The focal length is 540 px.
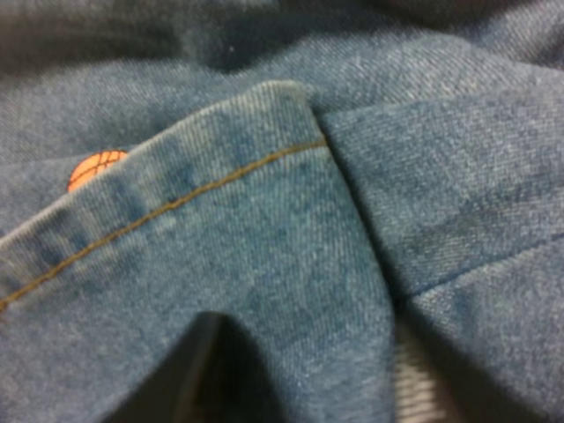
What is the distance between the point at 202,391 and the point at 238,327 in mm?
27

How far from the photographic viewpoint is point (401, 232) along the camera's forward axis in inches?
4.11

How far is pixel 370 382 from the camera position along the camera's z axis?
0.342 feet

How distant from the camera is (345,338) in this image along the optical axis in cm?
10.5

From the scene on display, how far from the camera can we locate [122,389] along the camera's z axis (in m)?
0.12

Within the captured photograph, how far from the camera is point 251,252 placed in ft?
0.35

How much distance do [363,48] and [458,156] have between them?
0.102 ft

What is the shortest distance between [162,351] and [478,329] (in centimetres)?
6.4

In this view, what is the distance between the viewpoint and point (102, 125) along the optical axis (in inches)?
4.85

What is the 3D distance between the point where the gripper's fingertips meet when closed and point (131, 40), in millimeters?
78

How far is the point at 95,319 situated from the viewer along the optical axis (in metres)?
0.12

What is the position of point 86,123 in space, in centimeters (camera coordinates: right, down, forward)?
(-4.5, -2.0, 12.4)

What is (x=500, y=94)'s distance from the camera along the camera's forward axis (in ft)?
0.34

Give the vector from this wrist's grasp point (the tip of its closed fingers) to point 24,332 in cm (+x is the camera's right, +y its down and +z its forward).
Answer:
(-6.1, -0.3, 0.2)

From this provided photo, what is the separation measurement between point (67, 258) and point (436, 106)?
0.08 meters

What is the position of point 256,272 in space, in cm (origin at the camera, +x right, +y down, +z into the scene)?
(-0.6, 1.2, 10.8)

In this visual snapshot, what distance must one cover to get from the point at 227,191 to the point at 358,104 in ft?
0.11

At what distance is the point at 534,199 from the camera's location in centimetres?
10.2

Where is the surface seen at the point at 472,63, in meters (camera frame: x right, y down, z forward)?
(0.038, -0.029, 0.108)

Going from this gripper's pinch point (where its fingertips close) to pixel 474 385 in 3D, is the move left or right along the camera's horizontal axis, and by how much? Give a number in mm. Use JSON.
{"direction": "right", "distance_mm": 26}
